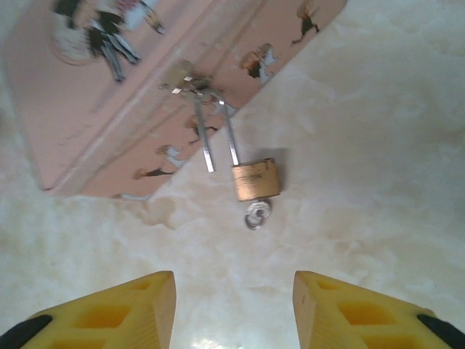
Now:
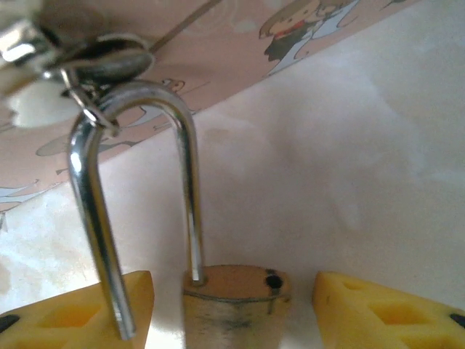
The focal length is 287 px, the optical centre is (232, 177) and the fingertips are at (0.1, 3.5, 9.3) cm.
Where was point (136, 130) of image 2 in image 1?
[214, 119]
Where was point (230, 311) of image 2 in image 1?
[251, 169]
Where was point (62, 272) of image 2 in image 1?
[195, 195]
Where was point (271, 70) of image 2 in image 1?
[261, 84]
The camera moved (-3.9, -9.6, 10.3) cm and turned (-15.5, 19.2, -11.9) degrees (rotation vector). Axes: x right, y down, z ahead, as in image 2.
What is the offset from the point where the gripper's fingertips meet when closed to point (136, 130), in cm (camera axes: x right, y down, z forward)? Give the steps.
Match in image 1: (214, 119)
Lens distortion: small
Without the rotation = (214, 119) rotated by (15.5, -19.2, 11.9) degrees = (128, 8)
Disparity in y = 8 - 130 = -122 px
Pixels from centre = 8 - 177 = -169 px
Depth = (focal length * move down - pixels from centre * move ahead) / disparity = (287 * (-9.6) - (-169) * 10.3) / (-122) = (-2755.2 - (-1740.7)) / (-122) = -1014.5 / (-122) = 8.3 cm
Right of the camera = (x - centre x) * depth / focal length = (136 - 232) * 8.3 / 287 = -2.8 cm
Down from the camera = (y - centre y) * depth / focal length = (130 - 177) * 8.3 / 287 = -1.4 cm
Offset = (right, down, depth) - fingertips = (-2.8, -1.4, 8.3) - (0.1, 3.5, 9.3) = (-2.9, -4.9, -1.0) cm
Between the fingers? no
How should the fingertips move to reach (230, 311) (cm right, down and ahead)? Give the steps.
Match in image 1: (251, 169)
Lens distortion: small
Without the rotation = (251, 169) rotated by (15.5, -19.2, 11.9) degrees = (162, 81)
Disparity in y = 81 - 311 = -230 px
Pixels from centre = 81 - 177 = -96 px
Depth = (focal length * move down - pixels from centre * move ahead) / disparity = (287 * (-9.6) - (-96) * 10.3) / (-230) = (-2755.2 - (-988.8)) / (-230) = -1766.4 / (-230) = 7.7 cm
Right of the camera = (x - centre x) * depth / focal length = (230 - 232) * 7.7 / 287 = -0.1 cm
Down from the camera = (y - centre y) * depth / focal length = (311 - 177) * 7.7 / 287 = 3.6 cm
Offset = (right, down, depth) - fingertips = (-0.1, 3.6, 7.7) - (0.1, 3.5, 9.3) = (-0.2, 0.1, -1.6) cm
Between the fingers? yes
